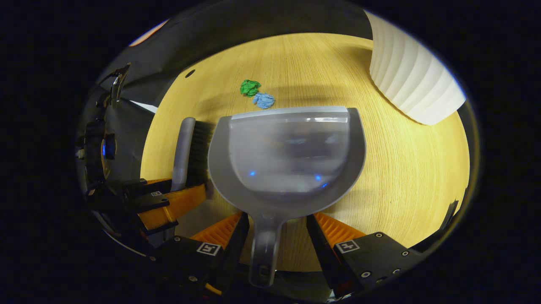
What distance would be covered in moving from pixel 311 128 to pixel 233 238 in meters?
0.164

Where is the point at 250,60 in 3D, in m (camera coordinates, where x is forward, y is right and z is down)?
(0.265, -0.053, -0.277)

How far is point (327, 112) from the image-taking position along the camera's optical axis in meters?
0.160

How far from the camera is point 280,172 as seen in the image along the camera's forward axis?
0.164 metres

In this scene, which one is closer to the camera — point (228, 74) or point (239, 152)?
point (239, 152)

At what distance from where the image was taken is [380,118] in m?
0.159

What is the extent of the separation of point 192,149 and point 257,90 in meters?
0.170

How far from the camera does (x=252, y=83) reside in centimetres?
22.0

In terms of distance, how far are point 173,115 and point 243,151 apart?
0.940 ft

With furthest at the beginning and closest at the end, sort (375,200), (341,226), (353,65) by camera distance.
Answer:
(353,65), (375,200), (341,226)

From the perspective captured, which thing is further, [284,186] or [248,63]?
[248,63]

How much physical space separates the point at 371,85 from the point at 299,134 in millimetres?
201

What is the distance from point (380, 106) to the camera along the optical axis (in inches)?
6.38

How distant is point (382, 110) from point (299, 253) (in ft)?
0.930

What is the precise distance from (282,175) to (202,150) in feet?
0.514

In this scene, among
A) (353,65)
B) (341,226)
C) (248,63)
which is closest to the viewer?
(341,226)

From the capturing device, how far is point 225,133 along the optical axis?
19.1 centimetres

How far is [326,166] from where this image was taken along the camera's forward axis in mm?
152

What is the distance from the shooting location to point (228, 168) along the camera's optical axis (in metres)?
0.174

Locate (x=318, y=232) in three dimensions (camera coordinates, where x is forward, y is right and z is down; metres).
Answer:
(0.095, 0.041, 0.075)

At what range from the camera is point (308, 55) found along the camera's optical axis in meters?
0.225

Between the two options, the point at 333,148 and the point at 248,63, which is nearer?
the point at 333,148

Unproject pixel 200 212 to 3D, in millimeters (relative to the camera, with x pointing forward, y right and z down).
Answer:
(199, -128, 116)
